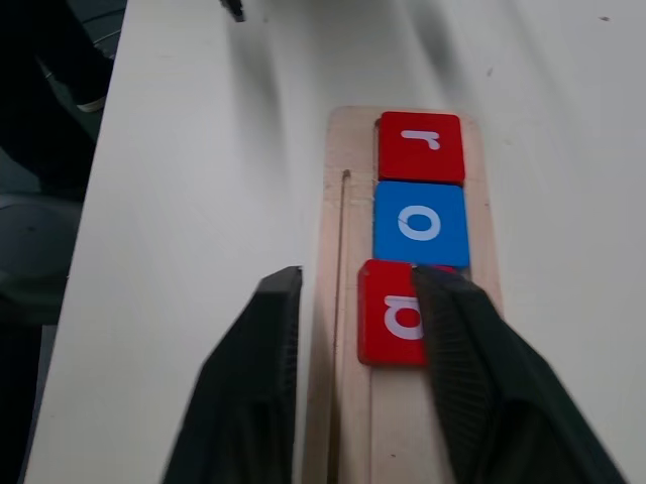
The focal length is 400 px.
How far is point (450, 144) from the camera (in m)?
0.131
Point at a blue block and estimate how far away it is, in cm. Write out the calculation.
Location: (420, 217)
Opposite edges: (374, 221), (466, 226)
Size in pixels = √((466 − 374)² + (226 − 221)²) = 92 px
True size ≈ 2.8 cm
Distance = focal length × true size / size in pixels = 400 × 2.8 / 92 = 12.2 cm
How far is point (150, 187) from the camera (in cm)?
13.9
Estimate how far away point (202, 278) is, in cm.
12.5
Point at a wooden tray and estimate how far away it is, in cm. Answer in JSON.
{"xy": [373, 426], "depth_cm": 10.2}
